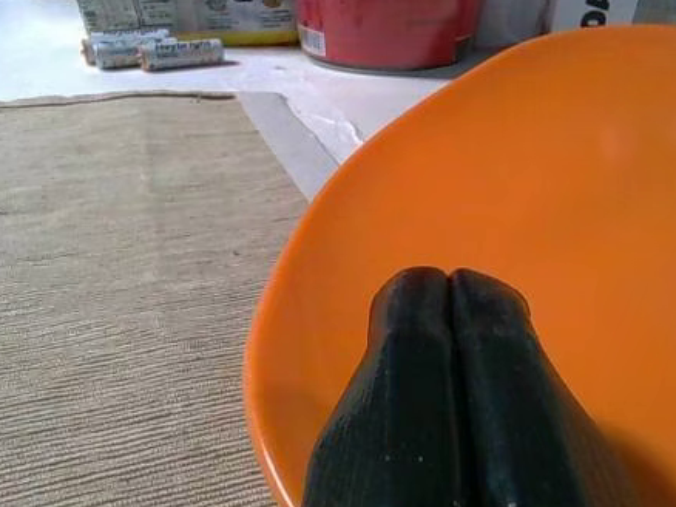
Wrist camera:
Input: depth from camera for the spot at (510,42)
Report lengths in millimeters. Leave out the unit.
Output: 370
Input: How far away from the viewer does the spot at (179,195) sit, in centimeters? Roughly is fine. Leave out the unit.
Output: 22
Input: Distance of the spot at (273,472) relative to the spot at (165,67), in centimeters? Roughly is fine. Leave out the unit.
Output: 30
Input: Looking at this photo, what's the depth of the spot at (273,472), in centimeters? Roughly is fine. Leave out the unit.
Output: 11
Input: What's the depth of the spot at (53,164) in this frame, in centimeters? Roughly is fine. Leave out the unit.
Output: 24
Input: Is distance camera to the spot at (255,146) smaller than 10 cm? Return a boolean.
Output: False
